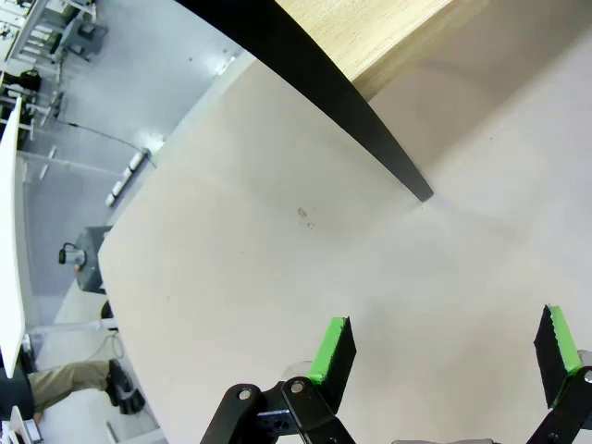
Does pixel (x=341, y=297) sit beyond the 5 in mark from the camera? yes
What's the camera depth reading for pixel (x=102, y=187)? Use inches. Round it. 65 in
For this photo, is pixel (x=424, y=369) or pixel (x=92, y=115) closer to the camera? pixel (x=424, y=369)
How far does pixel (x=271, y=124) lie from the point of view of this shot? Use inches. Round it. 11 in
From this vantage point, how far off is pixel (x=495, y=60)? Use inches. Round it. 8 in
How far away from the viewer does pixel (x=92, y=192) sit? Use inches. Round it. 66 in
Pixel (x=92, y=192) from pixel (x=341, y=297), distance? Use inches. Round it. 76 in
